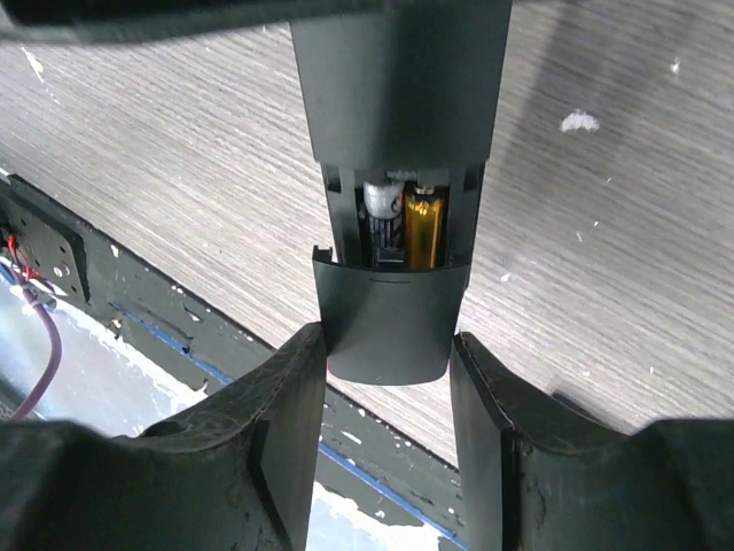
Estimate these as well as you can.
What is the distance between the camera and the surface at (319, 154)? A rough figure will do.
The surface at (319, 154) is at a depth of 107 mm.
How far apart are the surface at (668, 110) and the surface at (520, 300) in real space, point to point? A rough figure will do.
The estimated distance from the surface at (520, 300) to the surface at (668, 110) is 82 mm.
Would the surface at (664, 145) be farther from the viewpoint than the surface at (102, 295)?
no
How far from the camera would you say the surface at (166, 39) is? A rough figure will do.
The range from the camera to the surface at (166, 39) is 65 mm.
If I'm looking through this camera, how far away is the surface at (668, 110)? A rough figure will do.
Relative to the camera, the surface at (668, 110) sits at a depth of 127 mm.
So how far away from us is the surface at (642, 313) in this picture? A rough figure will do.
The range from the camera to the surface at (642, 313) is 160 mm.
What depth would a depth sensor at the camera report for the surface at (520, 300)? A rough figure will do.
From where the picture was taken, the surface at (520, 300) is about 185 mm away.
